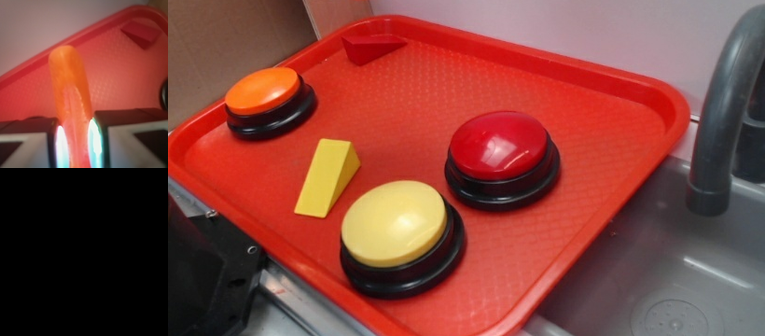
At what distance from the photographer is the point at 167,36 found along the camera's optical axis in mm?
210

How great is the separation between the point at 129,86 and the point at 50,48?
0.166 metres

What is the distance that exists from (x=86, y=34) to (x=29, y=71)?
13.0 cm

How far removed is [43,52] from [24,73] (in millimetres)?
55

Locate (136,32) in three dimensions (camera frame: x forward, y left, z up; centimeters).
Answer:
(20.4, -9.3, 9.1)

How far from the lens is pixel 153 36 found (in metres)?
0.192

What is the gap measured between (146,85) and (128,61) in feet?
0.166

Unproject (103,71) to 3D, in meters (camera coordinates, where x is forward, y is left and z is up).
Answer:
(0.206, -0.034, 0.023)

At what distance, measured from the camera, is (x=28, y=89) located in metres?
0.211

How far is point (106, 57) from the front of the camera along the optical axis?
0.211 metres

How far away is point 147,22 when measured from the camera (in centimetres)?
21.9

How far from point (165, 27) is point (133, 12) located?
6.5cm

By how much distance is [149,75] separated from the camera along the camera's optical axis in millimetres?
198

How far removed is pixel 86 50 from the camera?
216 millimetres

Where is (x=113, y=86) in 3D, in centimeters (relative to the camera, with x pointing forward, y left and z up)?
(20.0, -5.1, -0.3)

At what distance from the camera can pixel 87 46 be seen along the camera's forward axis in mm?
217
